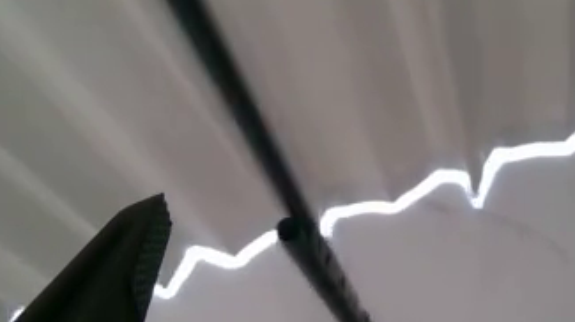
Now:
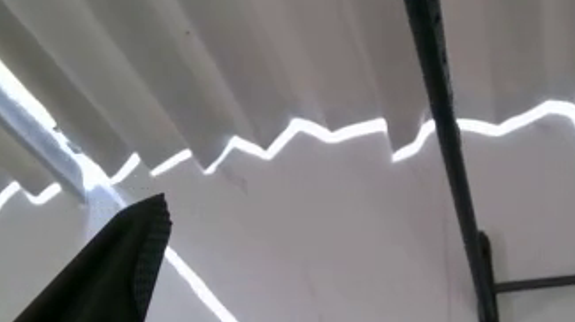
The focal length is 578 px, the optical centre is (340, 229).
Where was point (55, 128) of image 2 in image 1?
out of view
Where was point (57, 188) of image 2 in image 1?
out of view
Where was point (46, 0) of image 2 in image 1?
out of view
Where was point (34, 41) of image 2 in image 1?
out of view
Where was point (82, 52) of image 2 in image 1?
out of view
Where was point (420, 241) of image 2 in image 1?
out of view
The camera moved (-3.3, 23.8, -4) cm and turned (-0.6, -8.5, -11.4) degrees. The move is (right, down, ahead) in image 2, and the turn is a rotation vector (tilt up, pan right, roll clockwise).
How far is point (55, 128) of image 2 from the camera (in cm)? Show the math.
Same point in image 1: out of view, so can't triangulate
Estimated depth: about 150.1 cm
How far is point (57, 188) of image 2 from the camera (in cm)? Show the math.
Same point in image 1: out of view, so can't triangulate
Estimated depth: about 166.3 cm
